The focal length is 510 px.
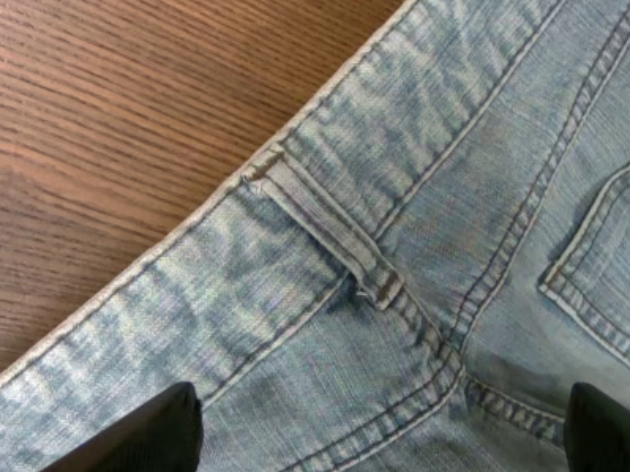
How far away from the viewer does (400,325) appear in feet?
0.58

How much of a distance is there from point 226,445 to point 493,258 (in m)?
0.11

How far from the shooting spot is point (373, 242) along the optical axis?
6.64 inches

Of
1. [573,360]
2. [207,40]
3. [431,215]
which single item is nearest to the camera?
[207,40]

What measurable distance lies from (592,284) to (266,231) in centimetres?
13.3

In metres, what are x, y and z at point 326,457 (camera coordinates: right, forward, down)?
(0.004, 0.182, 0.077)

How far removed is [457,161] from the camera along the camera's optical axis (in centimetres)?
17.2

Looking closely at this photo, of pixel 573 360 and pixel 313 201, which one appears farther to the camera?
pixel 573 360

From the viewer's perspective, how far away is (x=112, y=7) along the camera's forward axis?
14.7 cm

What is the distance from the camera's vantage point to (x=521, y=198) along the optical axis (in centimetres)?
18.1

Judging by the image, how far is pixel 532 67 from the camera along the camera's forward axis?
0.17 metres

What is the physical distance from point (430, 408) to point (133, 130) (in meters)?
0.13

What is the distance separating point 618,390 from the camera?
0.21 m

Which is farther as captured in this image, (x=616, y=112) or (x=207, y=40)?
(x=616, y=112)

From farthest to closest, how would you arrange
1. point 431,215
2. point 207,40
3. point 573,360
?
1. point 573,360
2. point 431,215
3. point 207,40

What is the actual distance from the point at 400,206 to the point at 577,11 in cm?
9.6

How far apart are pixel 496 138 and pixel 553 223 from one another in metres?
0.04

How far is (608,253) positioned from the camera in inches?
7.60

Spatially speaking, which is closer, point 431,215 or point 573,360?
point 431,215

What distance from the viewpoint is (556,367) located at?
199 mm

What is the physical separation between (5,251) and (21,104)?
4.1 cm

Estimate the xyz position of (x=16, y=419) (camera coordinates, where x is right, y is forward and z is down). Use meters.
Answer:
(-0.085, 0.162, 0.053)

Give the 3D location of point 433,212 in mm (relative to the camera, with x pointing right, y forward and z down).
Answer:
(41, 174, -8)
